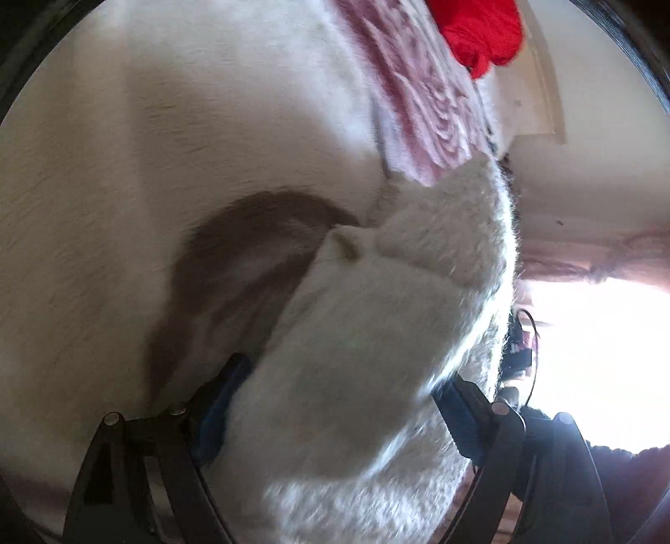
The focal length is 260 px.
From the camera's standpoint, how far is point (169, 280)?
95mm

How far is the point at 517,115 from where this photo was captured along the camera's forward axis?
110.7 centimetres

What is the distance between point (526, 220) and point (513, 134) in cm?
90.1

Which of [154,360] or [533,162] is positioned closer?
[154,360]

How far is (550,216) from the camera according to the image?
5.418ft

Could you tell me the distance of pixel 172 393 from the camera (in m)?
0.095

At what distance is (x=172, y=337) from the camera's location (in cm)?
9.7

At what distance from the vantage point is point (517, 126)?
117.6 centimetres

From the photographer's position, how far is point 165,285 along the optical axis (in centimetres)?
9.4

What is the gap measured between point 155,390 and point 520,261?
2002 mm

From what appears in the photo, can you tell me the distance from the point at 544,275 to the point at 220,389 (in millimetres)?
1889

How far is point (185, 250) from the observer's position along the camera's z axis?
10.0 centimetres

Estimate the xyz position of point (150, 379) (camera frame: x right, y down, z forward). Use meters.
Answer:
(-0.086, 0.044, 0.088)

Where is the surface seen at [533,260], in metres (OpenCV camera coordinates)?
(1.407, -0.174, 1.438)

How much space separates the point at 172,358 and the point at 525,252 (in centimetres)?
208.5

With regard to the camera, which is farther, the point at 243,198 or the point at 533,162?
the point at 533,162
